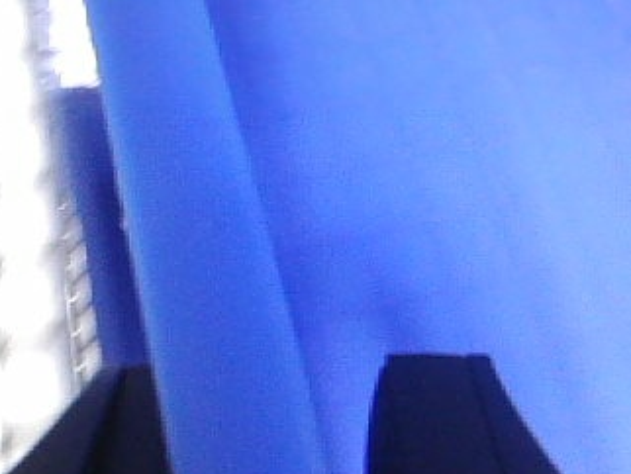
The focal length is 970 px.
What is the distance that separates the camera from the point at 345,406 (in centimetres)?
26.9

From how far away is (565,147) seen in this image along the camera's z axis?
11.95 inches

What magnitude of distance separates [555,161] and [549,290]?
4.2cm

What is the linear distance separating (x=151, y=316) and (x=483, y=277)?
0.19 metres

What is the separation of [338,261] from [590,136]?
90mm

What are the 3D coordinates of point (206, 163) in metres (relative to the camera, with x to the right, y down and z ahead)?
(-0.015, -0.010, 0.132)

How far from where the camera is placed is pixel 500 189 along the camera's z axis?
0.30 m

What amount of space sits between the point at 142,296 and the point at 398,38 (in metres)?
0.22

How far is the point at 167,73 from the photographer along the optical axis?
0.14 metres

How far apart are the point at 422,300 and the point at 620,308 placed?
2.24 inches

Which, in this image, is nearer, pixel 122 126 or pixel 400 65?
pixel 122 126

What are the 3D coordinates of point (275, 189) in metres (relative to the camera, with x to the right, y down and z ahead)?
(-0.012, -0.015, 0.296)

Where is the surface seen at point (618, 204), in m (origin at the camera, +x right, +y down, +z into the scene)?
(0.091, -0.010, 0.295)

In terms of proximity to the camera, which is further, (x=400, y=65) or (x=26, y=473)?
(x=400, y=65)

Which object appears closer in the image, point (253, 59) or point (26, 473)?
point (26, 473)

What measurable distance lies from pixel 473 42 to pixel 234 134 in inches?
7.78

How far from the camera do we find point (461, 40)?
0.32 meters

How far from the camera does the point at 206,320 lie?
111mm

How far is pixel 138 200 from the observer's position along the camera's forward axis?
0.13 meters

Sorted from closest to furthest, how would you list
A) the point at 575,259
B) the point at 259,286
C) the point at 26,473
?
the point at 26,473
the point at 259,286
the point at 575,259

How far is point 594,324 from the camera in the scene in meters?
0.28

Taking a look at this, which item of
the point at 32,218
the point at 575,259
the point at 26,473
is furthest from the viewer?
the point at 32,218

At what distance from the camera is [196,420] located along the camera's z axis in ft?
0.32
